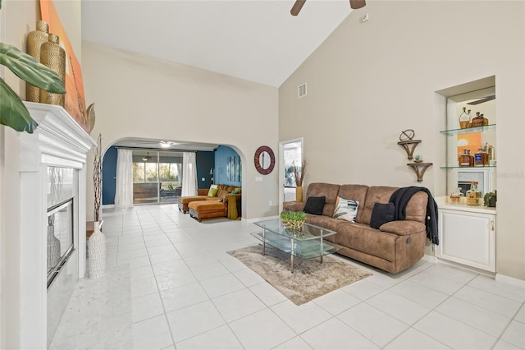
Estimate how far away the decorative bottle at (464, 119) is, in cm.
324.8
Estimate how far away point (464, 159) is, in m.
3.189
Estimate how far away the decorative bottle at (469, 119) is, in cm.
322.0
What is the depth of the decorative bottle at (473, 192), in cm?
307.3
